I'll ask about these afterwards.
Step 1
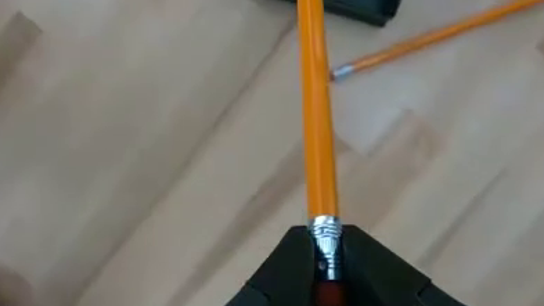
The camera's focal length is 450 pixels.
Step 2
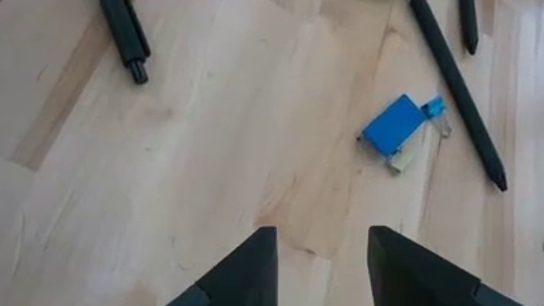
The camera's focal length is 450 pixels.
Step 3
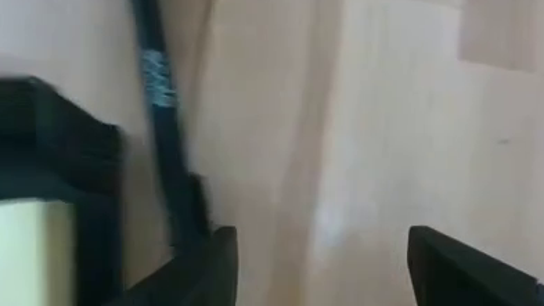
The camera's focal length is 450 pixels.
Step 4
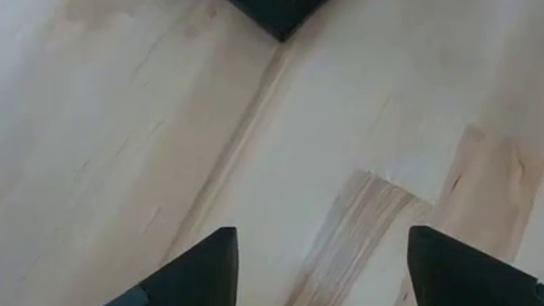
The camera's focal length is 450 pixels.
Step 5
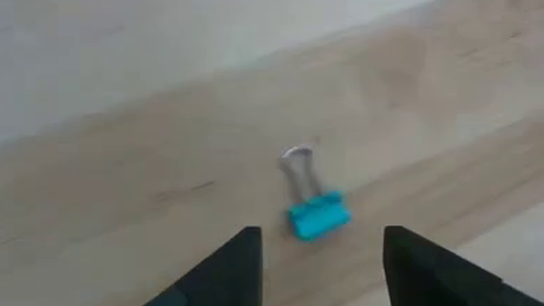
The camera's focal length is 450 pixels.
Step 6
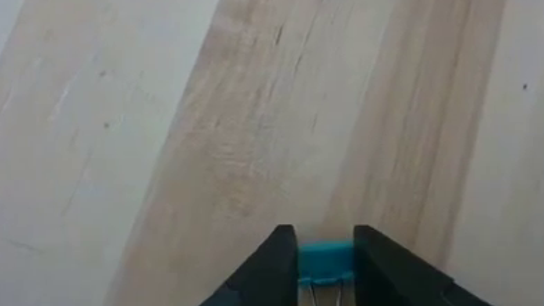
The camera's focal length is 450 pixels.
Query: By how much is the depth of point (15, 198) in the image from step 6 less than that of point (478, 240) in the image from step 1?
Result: 23.3 centimetres
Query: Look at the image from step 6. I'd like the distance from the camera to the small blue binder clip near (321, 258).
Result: 10.3 centimetres
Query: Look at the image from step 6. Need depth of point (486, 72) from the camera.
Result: 11.6 centimetres
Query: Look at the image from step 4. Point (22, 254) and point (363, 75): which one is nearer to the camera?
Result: point (22, 254)
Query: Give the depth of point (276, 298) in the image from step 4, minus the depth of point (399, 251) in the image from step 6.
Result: 10.5 centimetres
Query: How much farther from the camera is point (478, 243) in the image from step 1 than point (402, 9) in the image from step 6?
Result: 22.2 centimetres
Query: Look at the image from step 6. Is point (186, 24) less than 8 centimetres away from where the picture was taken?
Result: no
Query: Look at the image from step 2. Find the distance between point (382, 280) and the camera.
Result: 9.2 centimetres
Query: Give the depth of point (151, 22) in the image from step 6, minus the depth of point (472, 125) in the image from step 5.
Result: -2.4 centimetres
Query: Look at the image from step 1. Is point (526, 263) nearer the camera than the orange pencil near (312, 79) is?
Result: no
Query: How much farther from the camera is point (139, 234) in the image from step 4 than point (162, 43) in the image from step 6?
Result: 8.6 centimetres
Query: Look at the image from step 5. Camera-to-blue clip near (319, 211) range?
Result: 12.4 centimetres
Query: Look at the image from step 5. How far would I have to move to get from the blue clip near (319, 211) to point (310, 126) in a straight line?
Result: 2.4 centimetres
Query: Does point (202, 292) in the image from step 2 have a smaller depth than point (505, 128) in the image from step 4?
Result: yes
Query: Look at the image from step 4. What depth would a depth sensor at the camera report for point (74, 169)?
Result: 20.7 centimetres
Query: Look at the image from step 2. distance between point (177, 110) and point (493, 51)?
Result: 24.1 centimetres
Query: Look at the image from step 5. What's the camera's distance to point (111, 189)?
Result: 11.2 centimetres
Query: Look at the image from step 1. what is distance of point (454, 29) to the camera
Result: 31.9 centimetres
